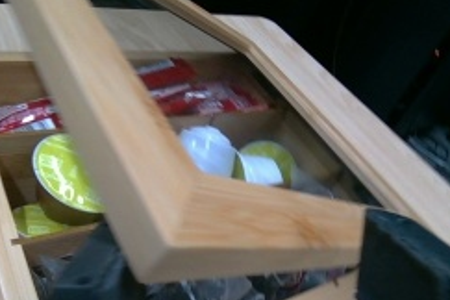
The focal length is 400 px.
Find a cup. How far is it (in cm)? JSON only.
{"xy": [206, 143], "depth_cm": 25.2}
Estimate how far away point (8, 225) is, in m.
0.173
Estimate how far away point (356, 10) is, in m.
1.488
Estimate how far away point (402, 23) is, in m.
1.427
